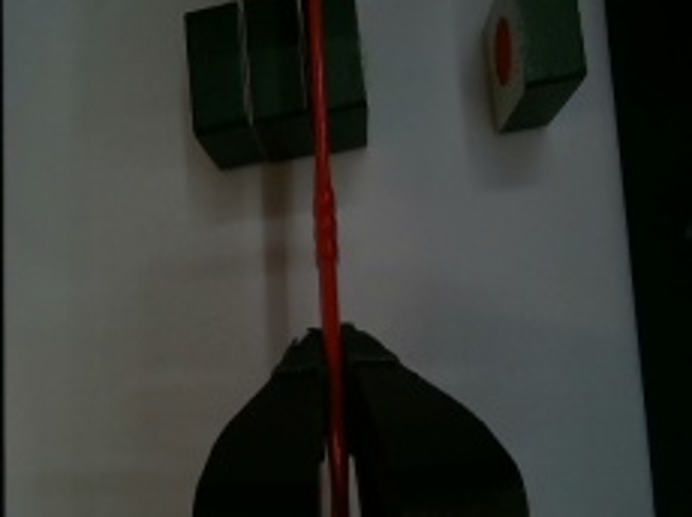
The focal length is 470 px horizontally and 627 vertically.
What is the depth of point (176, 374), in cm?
20.5
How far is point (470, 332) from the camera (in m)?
0.192
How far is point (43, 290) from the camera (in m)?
0.215
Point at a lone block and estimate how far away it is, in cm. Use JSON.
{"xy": [534, 37], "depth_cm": 16.2}
